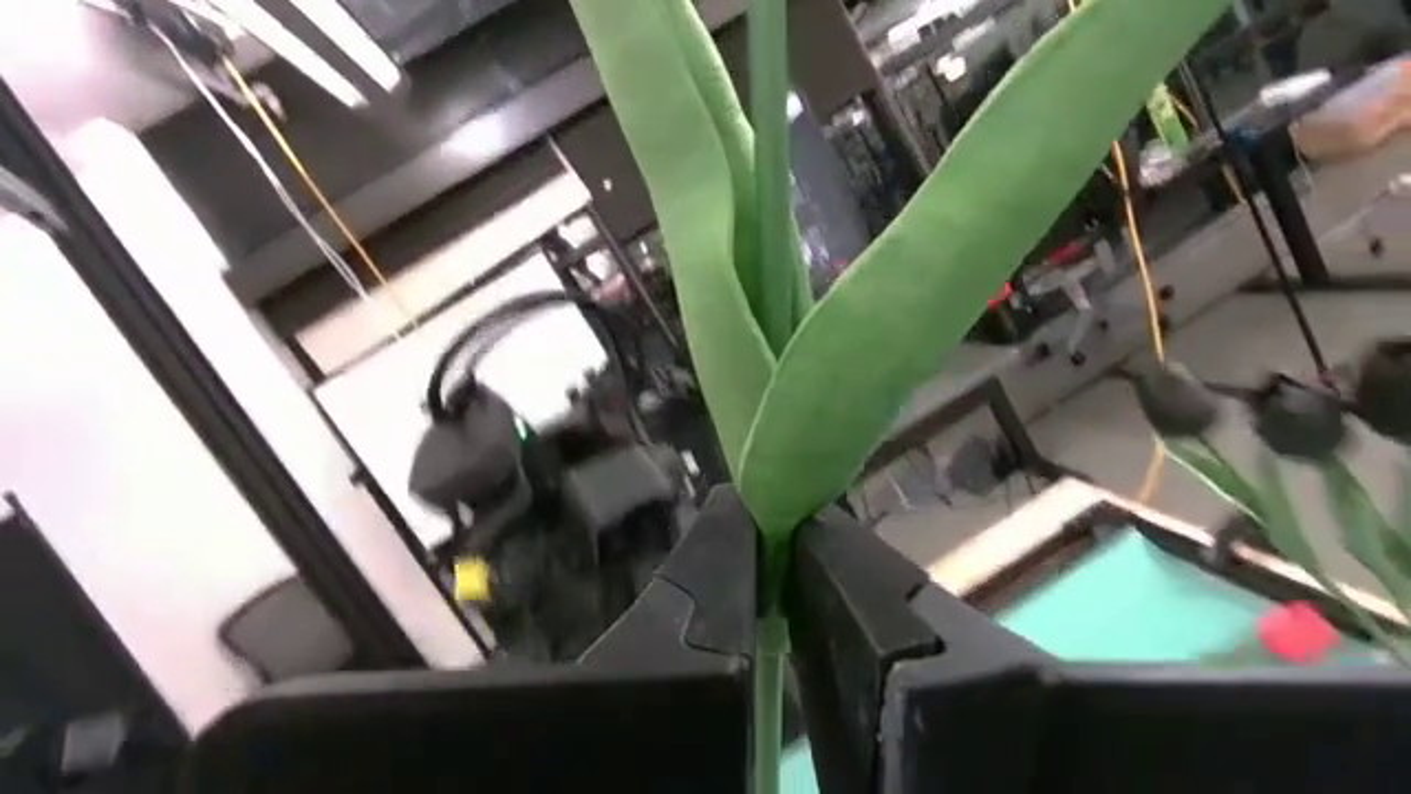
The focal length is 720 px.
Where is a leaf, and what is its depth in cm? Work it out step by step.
Position in the image: (894, 316)
Endpoints: (913, 200), (1008, 275)
Apparent span = sqrt((1008 - 913)^2 + (275 - 200)^2) = 121 px
True span: about 1.5 cm
Distance = focal length * true span / apparent span = 720 * 1.5 / 121 = 8.9 cm
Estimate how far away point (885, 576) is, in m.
0.075
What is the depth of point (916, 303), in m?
0.087
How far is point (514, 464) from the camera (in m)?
0.341
